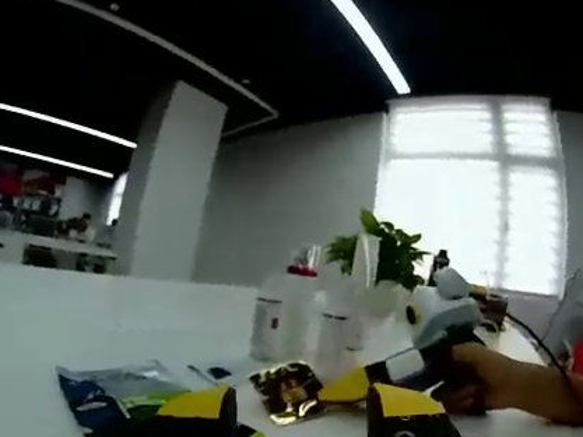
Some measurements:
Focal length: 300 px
[request] In three-dimensional space, how far apart are the spot at (326, 17) and the spot at (524, 108)?
[reply] I get 6.1 feet.
[request] In three-dimensional space, how far apart are the spot at (217, 112) and the spot at (270, 236)?
[reply] I get 4.9 feet.
[request] In three-dimensional space, how far apart are the spot at (73, 205) and the spot at (210, 191)?
[reply] I get 8.2 feet.
[request] Which is nearer to us in this shot, the spot at (524, 108) or the spot at (217, 112)?
[reply] I'd say the spot at (524, 108).
[request] In this image, which is closer: the spot at (73, 205) or the spot at (270, 236)?
[reply] The spot at (270, 236), by the look of it.
[request] Which one's further back, the spot at (210, 191) or the spot at (326, 17)?
[reply] Farther: the spot at (210, 191)
[request] How far off is the spot at (481, 383) from whoever took this picture?
[reply] It's 0.7 feet away.
